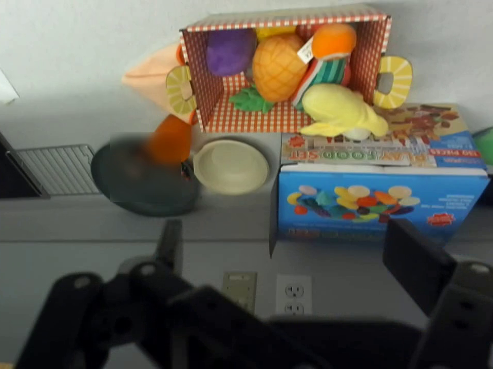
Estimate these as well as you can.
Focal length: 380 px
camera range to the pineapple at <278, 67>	53.6 cm
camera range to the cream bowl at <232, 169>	83.8 cm
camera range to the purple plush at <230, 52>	55.8 cm
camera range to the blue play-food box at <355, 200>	60.1 cm
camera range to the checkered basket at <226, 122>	63.8 cm
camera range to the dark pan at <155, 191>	92.8 cm
